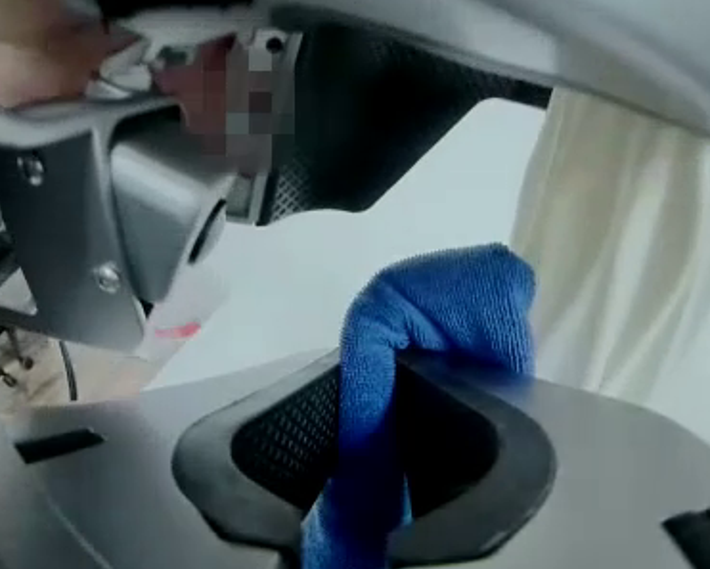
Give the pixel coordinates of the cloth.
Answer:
[433, 297]

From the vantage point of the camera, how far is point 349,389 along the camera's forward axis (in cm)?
8.1

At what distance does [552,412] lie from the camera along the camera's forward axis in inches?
2.12

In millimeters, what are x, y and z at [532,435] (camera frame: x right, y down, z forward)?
(32, 30, 48)

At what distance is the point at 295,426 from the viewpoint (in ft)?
0.227

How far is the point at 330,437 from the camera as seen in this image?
84mm

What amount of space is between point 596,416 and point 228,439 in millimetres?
70

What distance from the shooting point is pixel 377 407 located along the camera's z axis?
3.18 inches

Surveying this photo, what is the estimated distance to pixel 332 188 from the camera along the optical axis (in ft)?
0.350

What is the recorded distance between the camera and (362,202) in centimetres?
11.1

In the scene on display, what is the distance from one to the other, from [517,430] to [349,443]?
0.048m

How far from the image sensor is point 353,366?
7.9 centimetres

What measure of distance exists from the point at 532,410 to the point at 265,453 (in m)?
0.056

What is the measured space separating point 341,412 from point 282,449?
2.2cm

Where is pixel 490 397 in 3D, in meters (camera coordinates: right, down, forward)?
(0.030, 0.027, 0.063)
